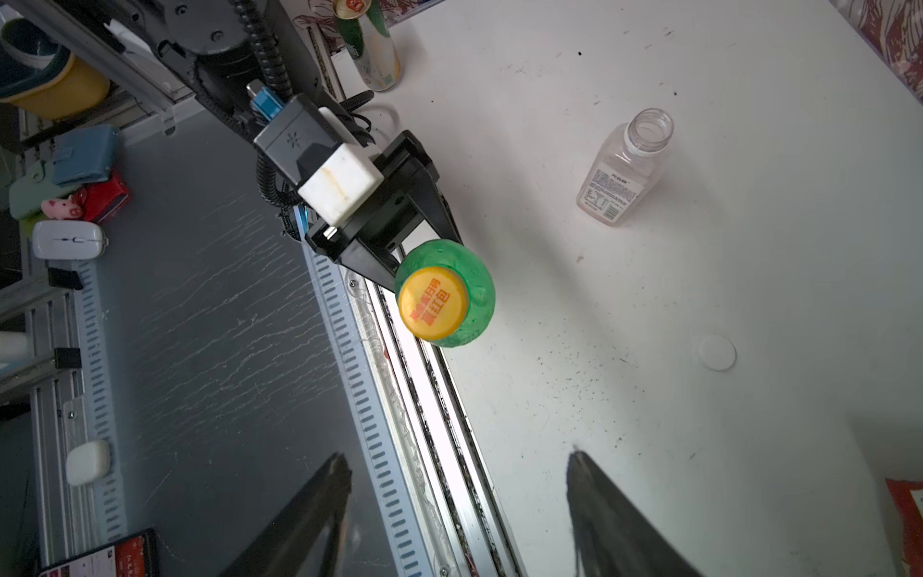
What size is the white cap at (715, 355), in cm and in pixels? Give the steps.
True span ≈ 4.1 cm
Edges: (712, 370), (721, 336)
Span in pixels = √((721 - 712)² + (370 - 336)²) = 35 px
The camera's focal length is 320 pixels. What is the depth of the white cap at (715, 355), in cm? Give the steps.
Distance = focal length × true span / span in pixels = 320 × 4.1 / 35 = 37.5 cm
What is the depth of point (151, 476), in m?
0.439
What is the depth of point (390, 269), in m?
0.242
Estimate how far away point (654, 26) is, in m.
0.492
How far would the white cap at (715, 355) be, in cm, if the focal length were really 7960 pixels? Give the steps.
Distance = focal length × true span / span in pixels = 7960 × 4.1 / 35 = 932.5 cm
